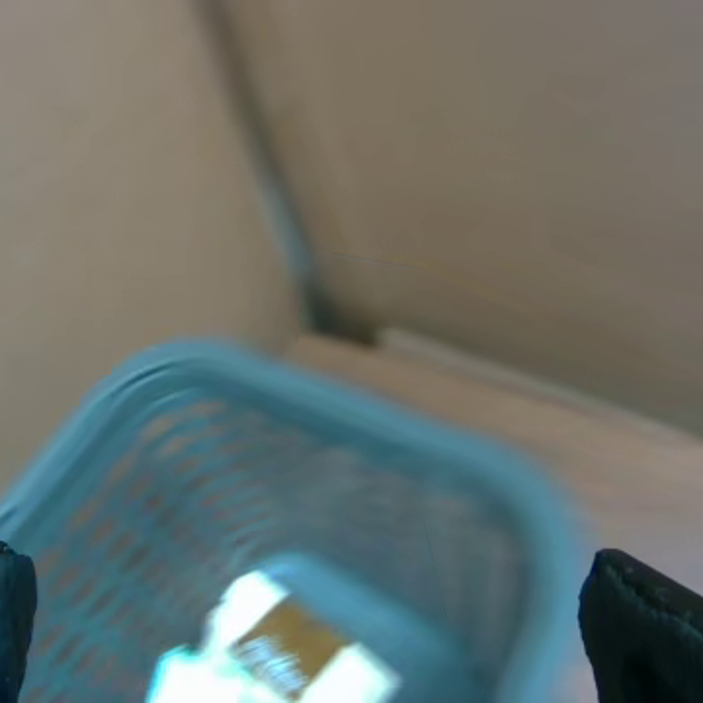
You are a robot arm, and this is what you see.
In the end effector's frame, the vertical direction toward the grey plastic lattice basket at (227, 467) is down.
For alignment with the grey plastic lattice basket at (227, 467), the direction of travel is left.
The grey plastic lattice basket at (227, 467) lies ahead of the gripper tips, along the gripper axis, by 309 mm.
